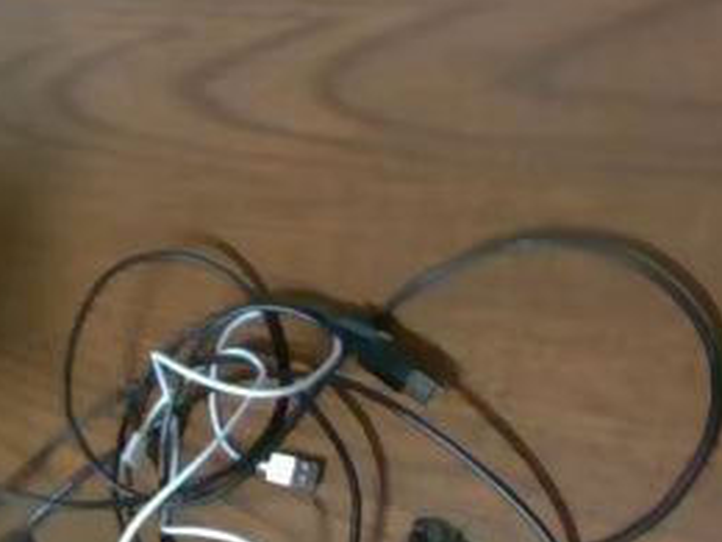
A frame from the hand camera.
point (1, 240)/point (590, 462) farther from lens = Point (1, 240)
camera depth of point (148, 265) = 51.4 centimeters
nearer of point (179, 398) and point (512, 462) = Point (512, 462)
point (542, 195) depth estimate = 43.5 centimeters
point (509, 209) camera depth = 43.8 centimeters
